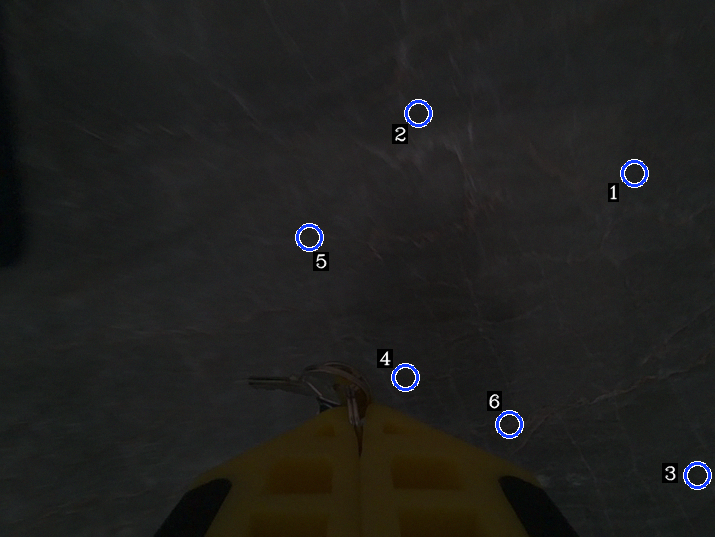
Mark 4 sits 6 inches from the camera.
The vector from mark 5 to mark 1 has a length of 4 inches.
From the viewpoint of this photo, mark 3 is 5 inches away.
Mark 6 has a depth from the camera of 5 inches.
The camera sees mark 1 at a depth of 5 inches.
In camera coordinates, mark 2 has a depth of 5 inches.
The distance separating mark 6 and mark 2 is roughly 4 inches.
